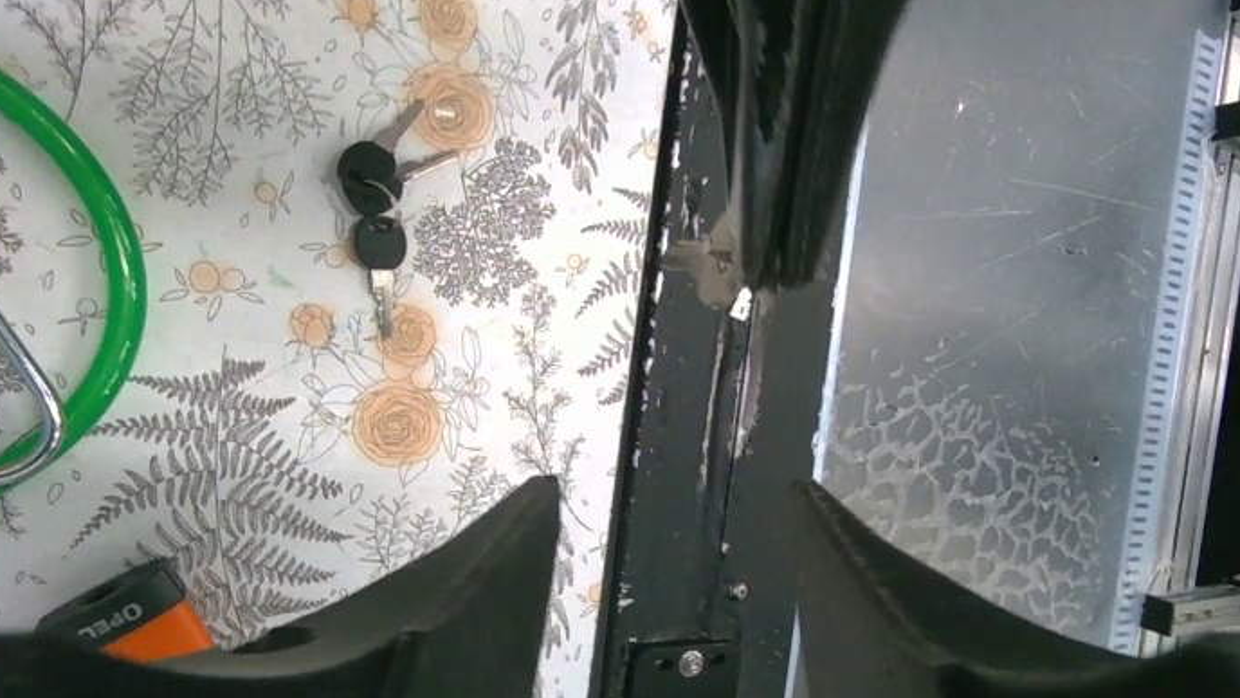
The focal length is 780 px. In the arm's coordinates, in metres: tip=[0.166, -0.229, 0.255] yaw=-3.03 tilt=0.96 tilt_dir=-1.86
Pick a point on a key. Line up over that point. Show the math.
Key: at (375, 231)
Spot straight below the gripper: (428, 424)
Gap right in the image ≈ -0.025 m
Gap up in the image ≈ 0.086 m
Image right, in the arm's axes = (cos(yaw), sin(yaw)) = (cos(-3.03), sin(-3.03)) = (-0.994, -0.111)
Image up, in the arm's axes = (-sin(yaw), cos(yaw)) = (0.111, -0.994)
Move = gap right × image right + gap up × image up = -0.025 × (-0.994, -0.111) + 0.086 × (0.111, -0.994) = (0.034, -0.083) m
Goal = tip + move = (0.166, -0.229) + (0.034, -0.083) = (0.200, -0.312) m
Distance to move = √(0.034² + (-0.083)²) = 0.090 m
Lined up to begin with (within 0.02 m)? 0.090 ≥ 0.02, so no
